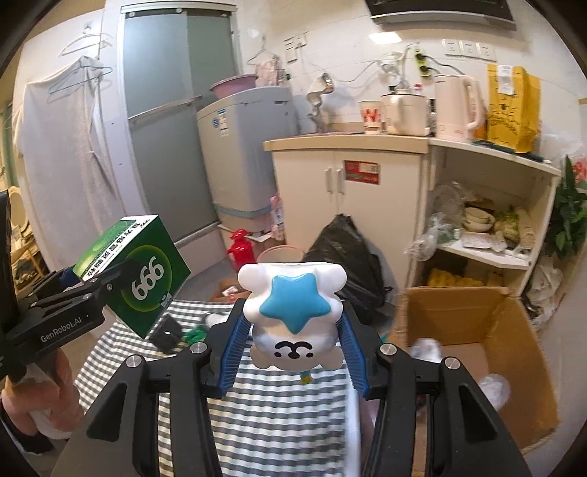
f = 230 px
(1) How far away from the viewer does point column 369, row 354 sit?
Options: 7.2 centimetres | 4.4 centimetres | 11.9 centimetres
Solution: 7.2 centimetres
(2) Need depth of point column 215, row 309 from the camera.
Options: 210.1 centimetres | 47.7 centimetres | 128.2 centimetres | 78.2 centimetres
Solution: 47.7 centimetres
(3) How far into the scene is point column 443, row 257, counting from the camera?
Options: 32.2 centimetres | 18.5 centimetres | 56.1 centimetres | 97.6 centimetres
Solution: 97.6 centimetres
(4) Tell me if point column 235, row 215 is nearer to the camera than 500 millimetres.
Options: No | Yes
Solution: No
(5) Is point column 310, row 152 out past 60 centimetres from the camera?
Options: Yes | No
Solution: Yes
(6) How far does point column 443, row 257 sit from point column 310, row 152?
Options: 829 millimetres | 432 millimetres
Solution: 829 millimetres
